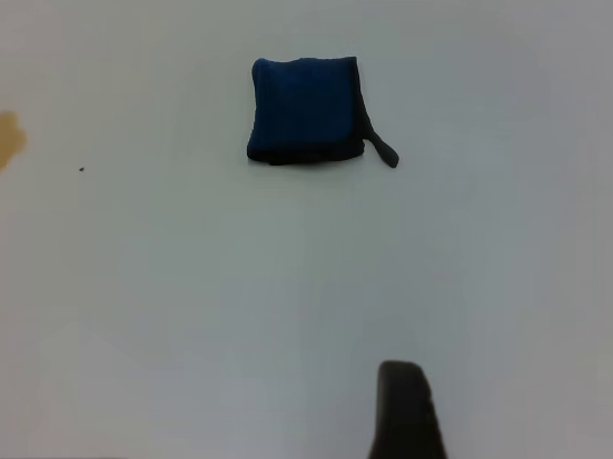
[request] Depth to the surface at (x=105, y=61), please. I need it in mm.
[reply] 646
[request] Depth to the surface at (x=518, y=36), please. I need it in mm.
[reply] 669
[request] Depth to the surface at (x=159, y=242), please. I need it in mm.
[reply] 542
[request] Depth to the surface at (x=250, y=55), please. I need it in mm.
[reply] 653
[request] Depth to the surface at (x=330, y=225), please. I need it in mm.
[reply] 553
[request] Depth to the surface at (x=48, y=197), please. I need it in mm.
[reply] 563
